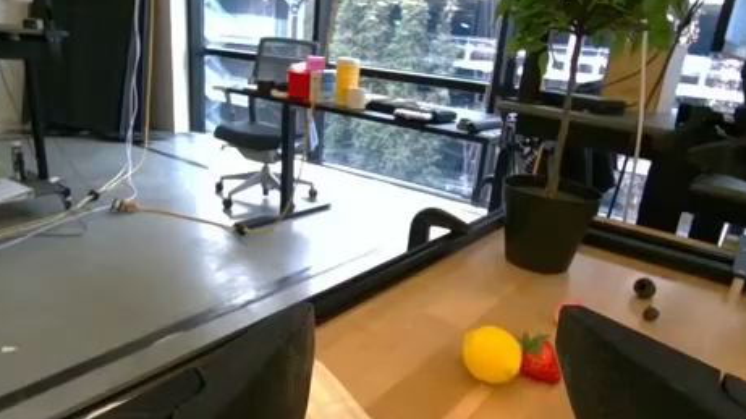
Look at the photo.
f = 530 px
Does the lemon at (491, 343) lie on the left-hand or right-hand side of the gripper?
Right.
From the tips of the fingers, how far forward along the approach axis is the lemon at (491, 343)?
263 mm.
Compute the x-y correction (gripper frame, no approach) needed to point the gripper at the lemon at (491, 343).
75 mm right, then 166 mm down.
